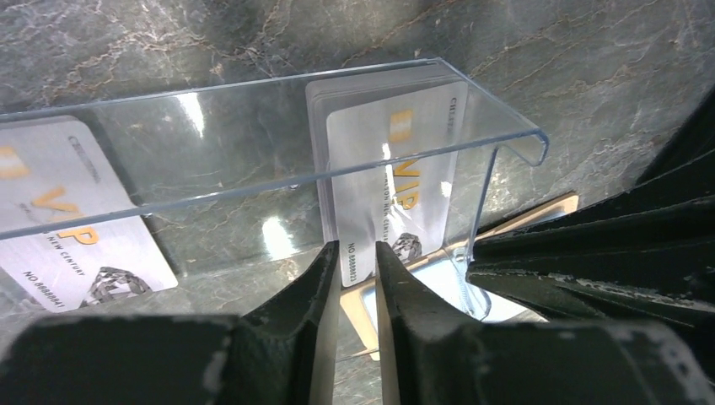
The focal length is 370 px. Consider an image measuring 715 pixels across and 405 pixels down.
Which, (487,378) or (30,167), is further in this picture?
(30,167)

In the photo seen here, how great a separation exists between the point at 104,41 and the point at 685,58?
0.247m

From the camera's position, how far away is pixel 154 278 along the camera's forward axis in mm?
172

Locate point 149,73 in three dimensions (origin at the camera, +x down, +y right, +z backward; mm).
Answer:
(-43, -70, -118)

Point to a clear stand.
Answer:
(253, 160)

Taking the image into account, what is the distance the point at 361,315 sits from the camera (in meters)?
0.239

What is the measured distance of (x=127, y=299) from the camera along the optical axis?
0.175 meters

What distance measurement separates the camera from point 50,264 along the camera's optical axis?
0.497 ft

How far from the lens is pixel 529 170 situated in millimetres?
198

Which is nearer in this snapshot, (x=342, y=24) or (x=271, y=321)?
(x=271, y=321)

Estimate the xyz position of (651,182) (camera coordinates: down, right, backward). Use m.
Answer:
(-0.007, 0.087, -0.109)

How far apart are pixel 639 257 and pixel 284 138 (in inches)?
4.88

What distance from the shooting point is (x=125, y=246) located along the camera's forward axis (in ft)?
0.512

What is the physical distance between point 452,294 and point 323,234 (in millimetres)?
111

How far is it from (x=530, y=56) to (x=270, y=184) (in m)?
0.122

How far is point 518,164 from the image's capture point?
19.3cm

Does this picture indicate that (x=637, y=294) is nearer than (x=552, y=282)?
Yes

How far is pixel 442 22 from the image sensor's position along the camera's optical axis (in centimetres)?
13.4
